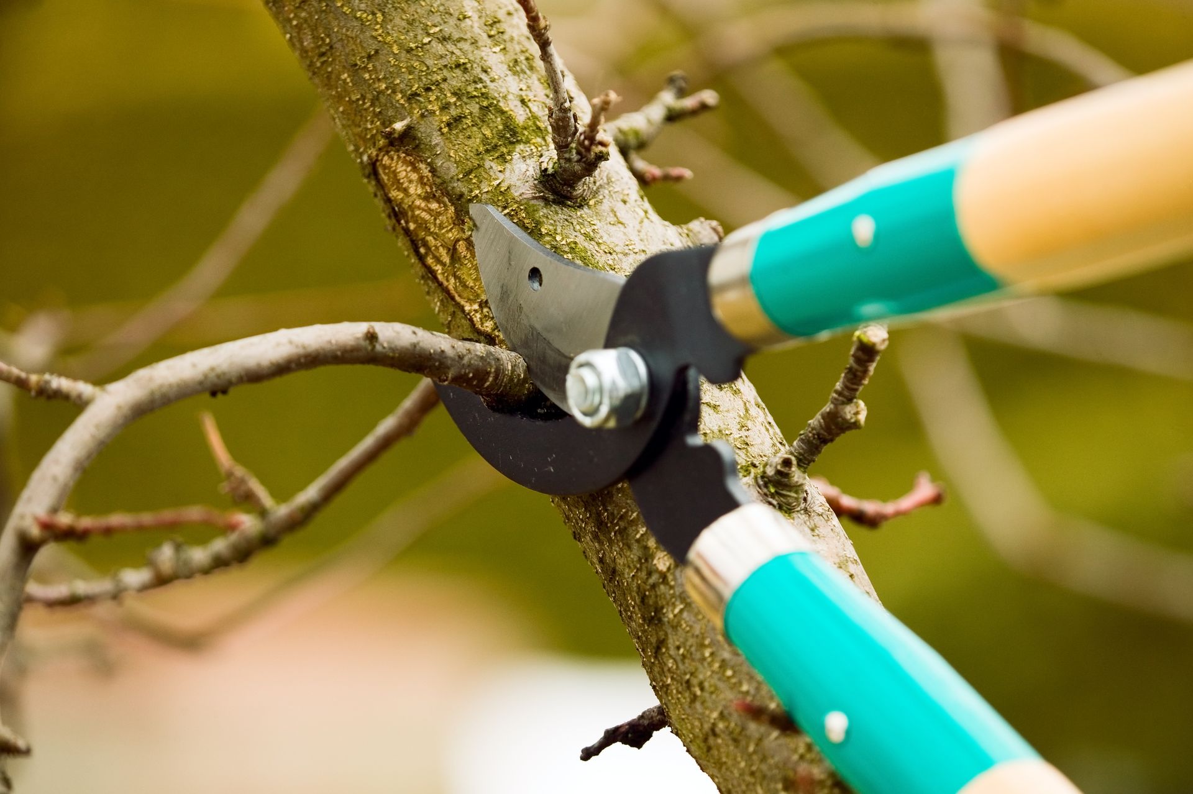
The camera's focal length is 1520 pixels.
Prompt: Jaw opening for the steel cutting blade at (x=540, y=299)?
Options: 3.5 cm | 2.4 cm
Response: 3.5 cm

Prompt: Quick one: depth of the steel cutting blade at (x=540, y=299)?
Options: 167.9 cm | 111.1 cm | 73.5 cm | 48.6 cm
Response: 48.6 cm

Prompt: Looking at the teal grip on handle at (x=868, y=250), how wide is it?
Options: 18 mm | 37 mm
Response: 37 mm

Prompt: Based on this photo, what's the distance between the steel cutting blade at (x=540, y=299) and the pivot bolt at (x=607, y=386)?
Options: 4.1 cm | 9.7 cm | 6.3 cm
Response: 6.3 cm

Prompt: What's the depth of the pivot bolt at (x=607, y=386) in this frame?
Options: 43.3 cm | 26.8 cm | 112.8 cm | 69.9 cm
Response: 43.3 cm

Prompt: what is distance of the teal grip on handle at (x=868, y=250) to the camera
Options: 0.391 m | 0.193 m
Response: 0.391 m

